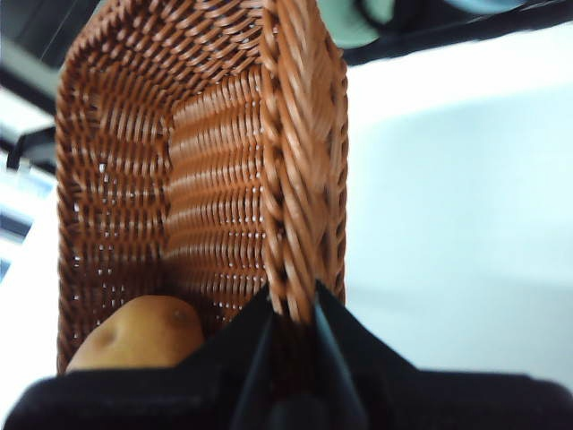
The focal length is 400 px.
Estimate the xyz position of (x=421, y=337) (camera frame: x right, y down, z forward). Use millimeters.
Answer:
(95, 92, 302)

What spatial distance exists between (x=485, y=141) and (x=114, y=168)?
289 mm

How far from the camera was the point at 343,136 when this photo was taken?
0.158 metres

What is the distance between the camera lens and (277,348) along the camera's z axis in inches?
4.30

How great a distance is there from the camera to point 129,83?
24.8cm

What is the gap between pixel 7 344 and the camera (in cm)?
69.9

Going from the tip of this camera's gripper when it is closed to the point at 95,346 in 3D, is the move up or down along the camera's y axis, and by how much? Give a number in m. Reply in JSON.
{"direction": "down", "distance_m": 0.037}

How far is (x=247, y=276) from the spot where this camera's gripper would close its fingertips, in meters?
0.076

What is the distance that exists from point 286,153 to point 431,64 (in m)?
0.361

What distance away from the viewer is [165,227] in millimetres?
263

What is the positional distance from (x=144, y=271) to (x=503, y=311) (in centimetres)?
24.1

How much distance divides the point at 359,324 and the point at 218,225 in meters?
0.139

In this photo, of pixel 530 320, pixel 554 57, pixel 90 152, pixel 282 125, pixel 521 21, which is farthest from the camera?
pixel 521 21

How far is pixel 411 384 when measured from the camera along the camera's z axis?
0.185 feet

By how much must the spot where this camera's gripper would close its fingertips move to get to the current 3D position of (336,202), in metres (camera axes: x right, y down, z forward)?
(0.015, -0.030, 0.008)

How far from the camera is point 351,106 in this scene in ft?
1.501

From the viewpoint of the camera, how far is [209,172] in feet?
0.771

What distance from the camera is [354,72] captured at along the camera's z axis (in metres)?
0.481

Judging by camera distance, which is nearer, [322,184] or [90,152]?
[322,184]

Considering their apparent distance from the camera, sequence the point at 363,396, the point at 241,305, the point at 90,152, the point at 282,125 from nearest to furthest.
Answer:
the point at 363,396
the point at 282,125
the point at 241,305
the point at 90,152

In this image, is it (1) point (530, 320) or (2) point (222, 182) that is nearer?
(2) point (222, 182)

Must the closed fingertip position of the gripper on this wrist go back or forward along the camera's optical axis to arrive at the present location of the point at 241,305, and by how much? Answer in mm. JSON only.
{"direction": "forward", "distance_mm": 73}

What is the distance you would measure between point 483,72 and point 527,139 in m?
0.089

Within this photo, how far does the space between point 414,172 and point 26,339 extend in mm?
667

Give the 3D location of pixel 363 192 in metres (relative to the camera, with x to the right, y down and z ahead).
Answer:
(0.067, -0.021, 0.391)

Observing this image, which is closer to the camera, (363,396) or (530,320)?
(363,396)

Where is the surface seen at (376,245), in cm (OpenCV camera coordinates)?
(7.3, 2.8, 35.5)
